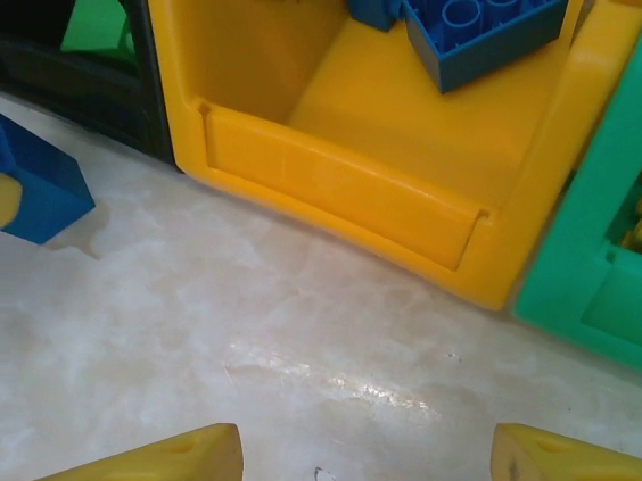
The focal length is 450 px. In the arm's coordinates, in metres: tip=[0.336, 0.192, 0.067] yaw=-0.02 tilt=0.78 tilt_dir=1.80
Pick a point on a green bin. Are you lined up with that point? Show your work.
Green bin: pixel (592, 227)
Going straight down, the gripper lands at: (408, 436)
Error right in the image ≈ 0.050 m
Error up in the image ≈ 0.044 m
Image right, in the arm's axes = (cos(yaw), sin(yaw)) = (cos(-0.02), sin(-0.02)) = (1.000, -0.020)
Image up, in the arm's axes = (-sin(yaw), cos(yaw)) = (0.020, 1.000)
Move = error right · image right + error up · image up = 0.050 · (1.000, -0.020) + 0.044 · (0.020, 1.000) = (0.051, 0.043) m
New position = tip + move = (0.336, 0.192) + (0.051, 0.043) = (0.387, 0.235) m
Distance to move = √(0.051² + 0.043²) = 0.067 m
Lined up (within 0.02 m)? 0.067 ≥ 0.02, so no
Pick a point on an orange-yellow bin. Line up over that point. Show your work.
Orange-yellow bin: pixel (343, 187)
Going straight down, the gripper lands at: (408, 436)
Error right in the image ≈ -0.010 m
Error up in the image ≈ 0.070 m
Image right, in the arm's axes = (cos(yaw), sin(yaw)) = (cos(-0.02), sin(-0.02)) = (1.000, -0.020)
Image up, in the arm's axes = (-sin(yaw), cos(yaw)) = (0.020, 1.000)
Move = error right · image right + error up · image up = -0.010 · (1.000, -0.020) + 0.070 · (0.020, 1.000) = (-0.009, 0.070) m
New position = tip + move = (0.336, 0.192) + (-0.009, 0.070) = (0.327, 0.262) m
Distance to move = √((-0.009)² + 0.070²) = 0.071 m
Lined up to begin with (within 0.02 m)? 0.071 ≥ 0.02, so no
